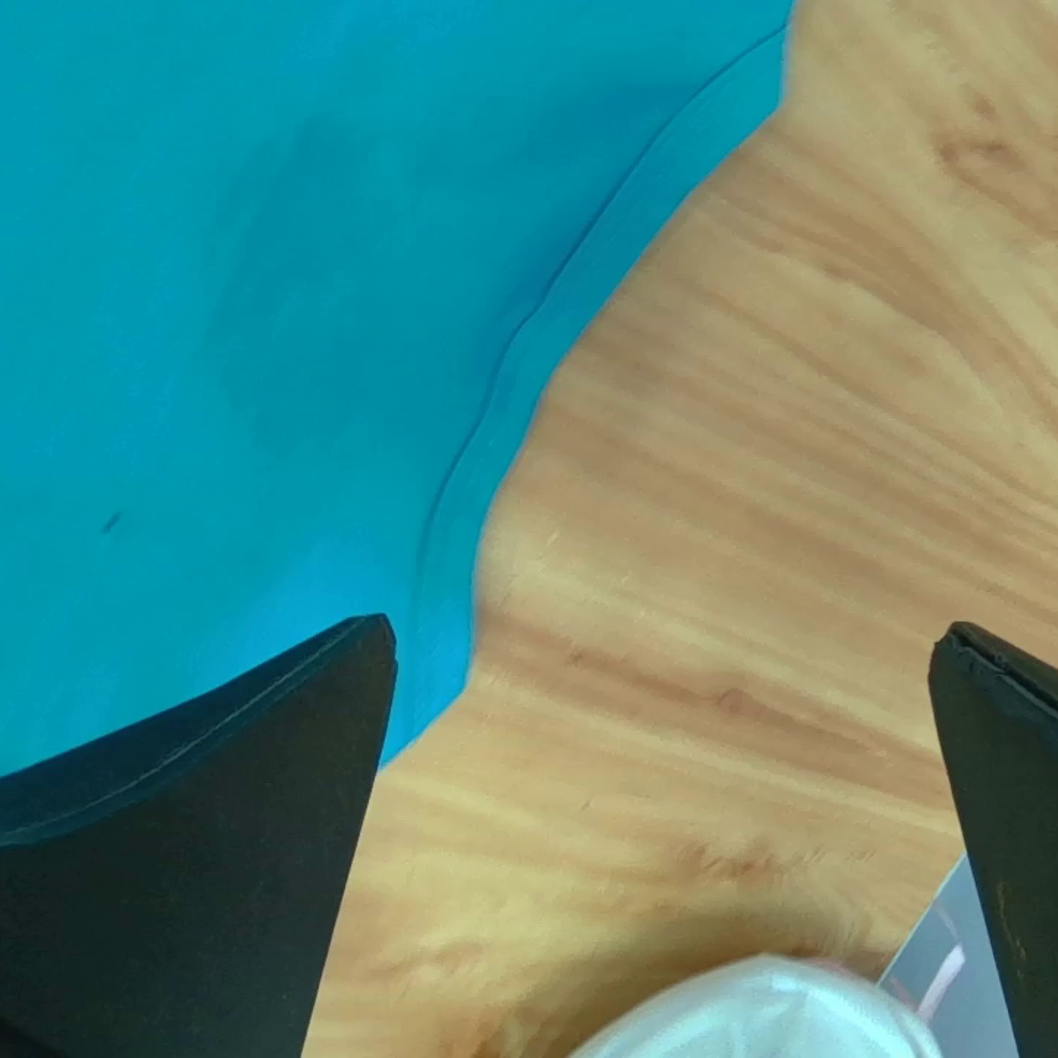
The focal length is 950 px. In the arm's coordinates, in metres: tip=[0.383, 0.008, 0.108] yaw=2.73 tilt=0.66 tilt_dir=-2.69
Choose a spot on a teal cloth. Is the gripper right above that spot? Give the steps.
Teal cloth: pixel (181, 254)
Going straight down, the gripper lands at: (490, 468)
Offset right in the picture ~ -0.056 m
Offset up in the picture ~ 0.054 m
Picture right, in the arm's axes = (cos(yaw), sin(yaw)) = (cos(2.73), sin(2.73)) = (-0.916, 0.400)
Picture up, in the arm's axes = (-sin(yaw), cos(yaw)) = (-0.400, -0.916)
Move = offset right * picture right + offset up * picture up = -0.056 * (-0.916, 0.400) + 0.054 * (-0.400, -0.916) = (0.030, -0.072) m
Goal = tip + move = (0.383, 0.008) + (0.030, -0.072) = (0.413, -0.064) m
Length of the move = sqrt(0.030**2 + (-0.072)**2) = 0.078 m
Lined up (within 0.02 m)? 0.078 >= 0.02, so no
